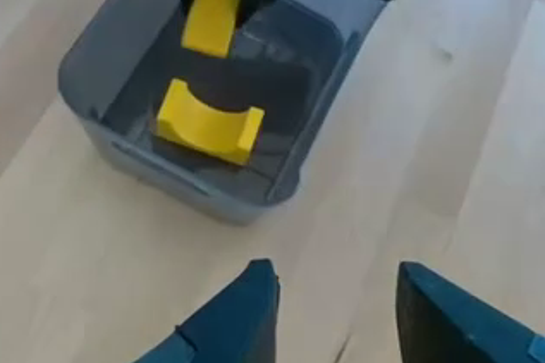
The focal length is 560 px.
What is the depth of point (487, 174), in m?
0.432
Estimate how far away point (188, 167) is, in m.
0.372
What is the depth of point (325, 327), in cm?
36.2
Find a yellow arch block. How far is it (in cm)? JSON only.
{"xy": [214, 131], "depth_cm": 36.9}
